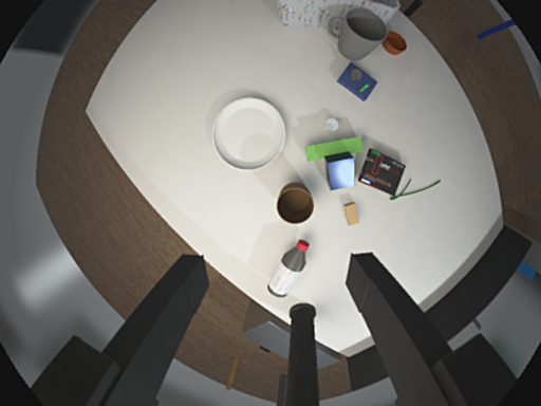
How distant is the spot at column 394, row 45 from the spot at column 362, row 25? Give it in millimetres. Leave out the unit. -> 122
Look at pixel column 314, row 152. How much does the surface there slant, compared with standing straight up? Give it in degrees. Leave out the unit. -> 90
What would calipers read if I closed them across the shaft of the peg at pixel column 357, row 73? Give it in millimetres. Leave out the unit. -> 25
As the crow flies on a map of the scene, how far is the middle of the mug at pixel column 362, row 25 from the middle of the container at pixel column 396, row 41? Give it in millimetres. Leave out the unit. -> 120
